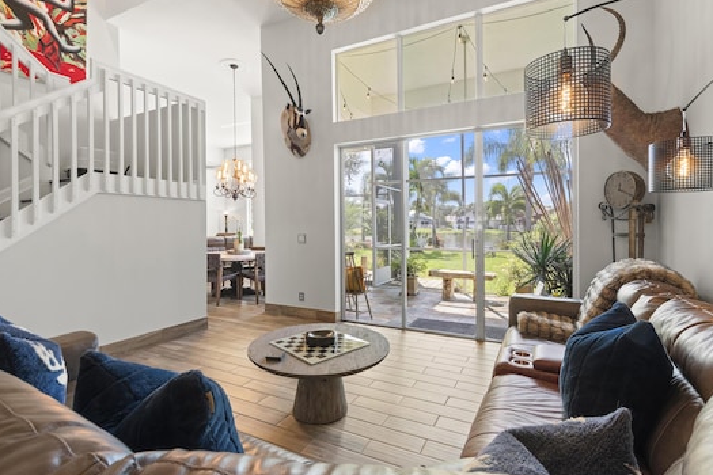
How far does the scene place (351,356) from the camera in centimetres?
228

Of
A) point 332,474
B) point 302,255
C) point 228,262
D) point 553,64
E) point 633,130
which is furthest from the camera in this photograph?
point 228,262

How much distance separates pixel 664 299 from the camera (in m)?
1.90

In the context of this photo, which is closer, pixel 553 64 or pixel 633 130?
pixel 553 64

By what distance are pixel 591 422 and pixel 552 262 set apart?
10.8ft

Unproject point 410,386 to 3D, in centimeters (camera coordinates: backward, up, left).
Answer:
(-296, -116, -42)

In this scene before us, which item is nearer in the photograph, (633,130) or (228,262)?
(633,130)

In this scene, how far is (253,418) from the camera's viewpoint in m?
2.43

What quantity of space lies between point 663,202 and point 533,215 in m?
1.08

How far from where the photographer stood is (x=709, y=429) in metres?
0.84

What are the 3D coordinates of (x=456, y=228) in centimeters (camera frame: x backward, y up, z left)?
(-427, 10, -112)

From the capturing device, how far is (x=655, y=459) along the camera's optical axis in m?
1.21

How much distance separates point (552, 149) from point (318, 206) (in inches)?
107

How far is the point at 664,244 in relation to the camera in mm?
3128

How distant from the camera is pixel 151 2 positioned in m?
4.61

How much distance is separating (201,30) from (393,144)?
338 centimetres

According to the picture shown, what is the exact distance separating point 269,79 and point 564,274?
4391 mm

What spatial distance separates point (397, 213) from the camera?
4.56 metres

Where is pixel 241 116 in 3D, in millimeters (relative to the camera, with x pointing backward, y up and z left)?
(-9186, 3037, 2895)

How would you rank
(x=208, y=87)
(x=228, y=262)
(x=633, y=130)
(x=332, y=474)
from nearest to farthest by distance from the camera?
(x=332, y=474) → (x=633, y=130) → (x=228, y=262) → (x=208, y=87)

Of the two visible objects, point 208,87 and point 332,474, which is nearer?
point 332,474

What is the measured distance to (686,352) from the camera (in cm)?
140

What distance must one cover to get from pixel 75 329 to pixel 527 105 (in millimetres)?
3842
